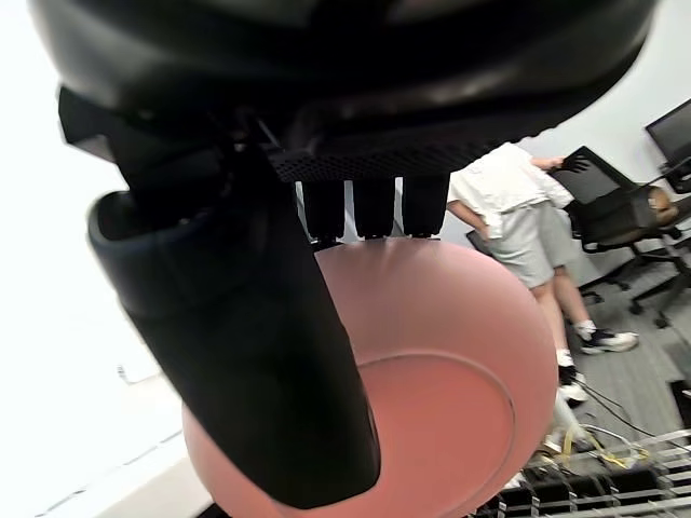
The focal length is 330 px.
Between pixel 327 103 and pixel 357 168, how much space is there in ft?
0.122

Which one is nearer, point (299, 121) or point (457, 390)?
point (299, 121)

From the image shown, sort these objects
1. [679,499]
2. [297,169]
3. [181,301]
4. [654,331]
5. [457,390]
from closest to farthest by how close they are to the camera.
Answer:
[181,301] < [297,169] < [457,390] < [679,499] < [654,331]

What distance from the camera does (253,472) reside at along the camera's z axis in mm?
63

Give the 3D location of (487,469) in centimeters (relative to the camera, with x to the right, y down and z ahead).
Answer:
(5.1, 7.5, 12.0)

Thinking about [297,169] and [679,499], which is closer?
[297,169]

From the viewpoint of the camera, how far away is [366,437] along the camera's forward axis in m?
0.071

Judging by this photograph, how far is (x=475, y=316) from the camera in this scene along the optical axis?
9.9 centimetres

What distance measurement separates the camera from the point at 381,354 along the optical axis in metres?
0.093

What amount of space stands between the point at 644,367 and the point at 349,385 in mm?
1850

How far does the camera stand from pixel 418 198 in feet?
0.369

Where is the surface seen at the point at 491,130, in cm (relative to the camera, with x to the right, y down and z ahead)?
(2.4, -2.3, 5.4)

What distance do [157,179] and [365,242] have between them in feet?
0.220

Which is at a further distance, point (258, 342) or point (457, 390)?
point (457, 390)

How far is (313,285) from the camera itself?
0.198 ft

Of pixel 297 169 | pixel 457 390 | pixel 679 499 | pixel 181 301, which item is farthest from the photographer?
pixel 679 499

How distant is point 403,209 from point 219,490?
0.119 m

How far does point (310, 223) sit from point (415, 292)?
0.192 ft

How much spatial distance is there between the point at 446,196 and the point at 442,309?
0.040 m

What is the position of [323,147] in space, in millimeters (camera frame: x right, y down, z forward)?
(-5, -20, 55)

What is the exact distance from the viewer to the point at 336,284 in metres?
0.098

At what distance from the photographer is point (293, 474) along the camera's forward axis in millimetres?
64

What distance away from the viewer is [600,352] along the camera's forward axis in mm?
1679
